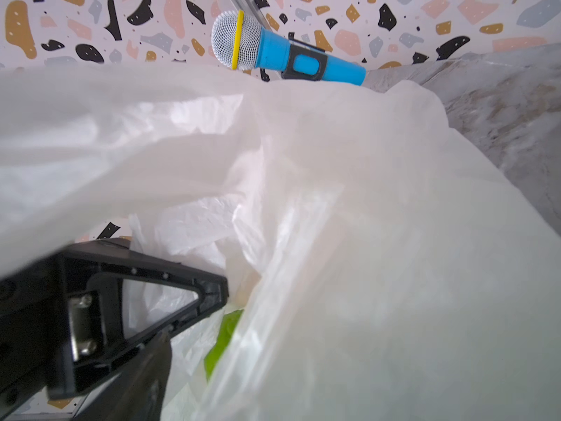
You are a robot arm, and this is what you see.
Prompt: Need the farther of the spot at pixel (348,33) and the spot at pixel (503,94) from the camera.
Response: The spot at pixel (348,33) is the farther one.

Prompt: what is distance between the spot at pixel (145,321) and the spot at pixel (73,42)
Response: They're about 53.4 cm apart.

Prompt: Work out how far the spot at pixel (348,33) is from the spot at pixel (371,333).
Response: Estimated: 54.4 cm.

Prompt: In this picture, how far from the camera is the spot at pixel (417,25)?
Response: About 41.2 cm from the camera.

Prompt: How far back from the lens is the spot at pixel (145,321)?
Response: I'd say 12.3 cm.

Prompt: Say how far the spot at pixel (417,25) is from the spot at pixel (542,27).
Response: Close to 15.3 cm.

